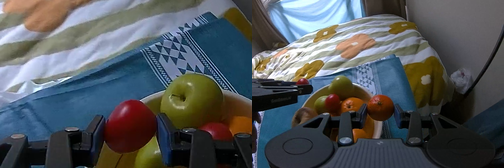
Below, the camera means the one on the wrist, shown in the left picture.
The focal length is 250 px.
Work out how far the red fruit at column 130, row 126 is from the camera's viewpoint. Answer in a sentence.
In this image, the depth of the red fruit at column 130, row 126 is roughly 13.3 cm.

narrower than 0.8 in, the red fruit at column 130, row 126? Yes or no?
No

